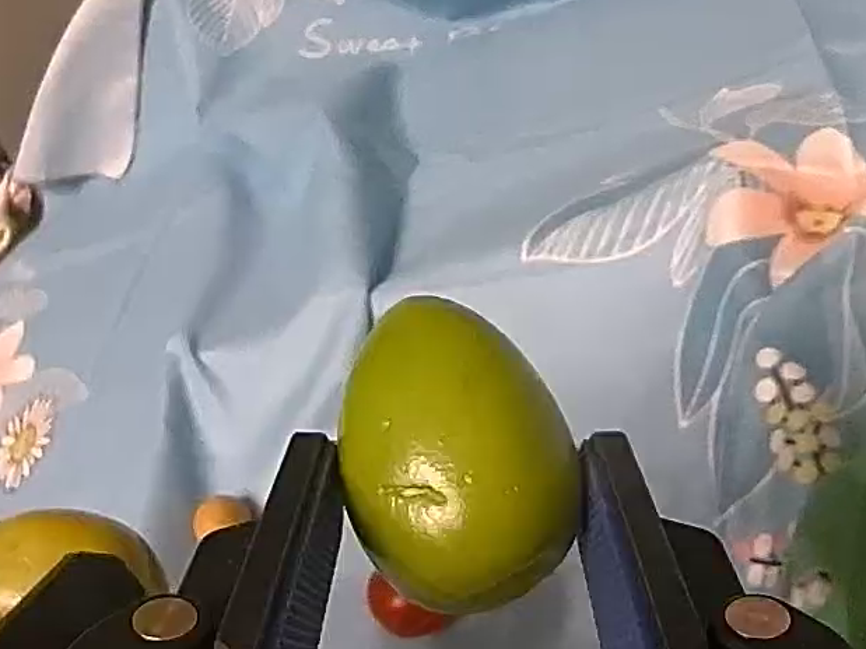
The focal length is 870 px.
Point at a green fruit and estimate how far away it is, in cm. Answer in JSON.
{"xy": [462, 477], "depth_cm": 10.4}
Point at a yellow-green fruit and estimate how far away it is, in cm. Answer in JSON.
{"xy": [11, 554], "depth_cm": 13.8}
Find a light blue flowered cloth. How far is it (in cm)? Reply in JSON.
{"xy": [571, 100], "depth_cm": 49.3}
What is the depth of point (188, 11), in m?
0.627
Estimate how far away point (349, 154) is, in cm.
47.6
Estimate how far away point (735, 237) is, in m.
0.327
